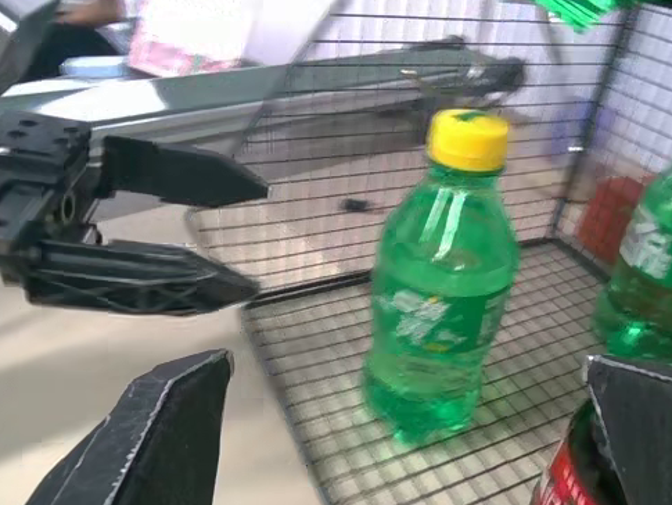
### Using top-left origin pixel coordinates, which of the yellow cap at (467, 139) or the bottle at (446, 267) has the minimum vertical coordinate? Answer in JSON.
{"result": "the yellow cap"}

### If the camera pans left, will the yellow cap at (467, 139) drift toward the middle of the frame? Answer in JSON.
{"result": "no"}

### After mirroring the image left-to-right, which would appear higher, the bottle at (446, 267) or the yellow cap at (467, 139)? Answer in JSON.
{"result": "the yellow cap"}

